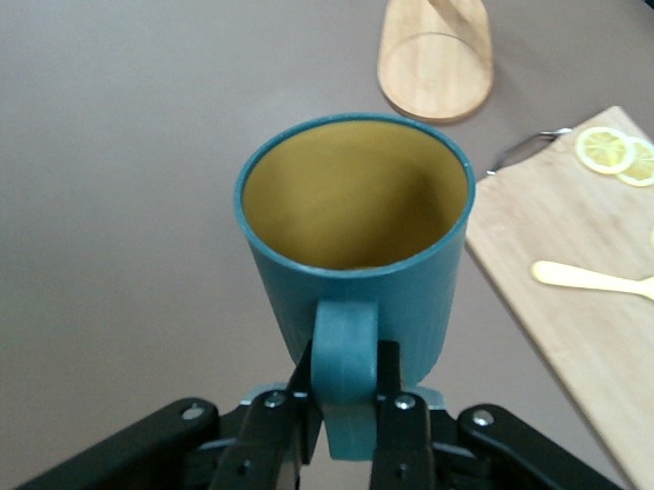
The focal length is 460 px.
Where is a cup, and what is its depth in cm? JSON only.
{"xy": [355, 202], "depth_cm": 19.8}
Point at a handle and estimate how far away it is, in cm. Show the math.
Location: (550, 272)
Opposite edges: (531, 270), (637, 285)
Span in pixels = √((637 − 531)² + (285 − 270)²) = 107 px
Physical span ≈ 10.3 cm
Depth = focal length × physical span ÷ span in pixels = 460 × 10.3 ÷ 107 = 44.3 cm
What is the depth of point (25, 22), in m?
0.60
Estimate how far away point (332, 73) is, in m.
0.56
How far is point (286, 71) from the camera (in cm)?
56.7
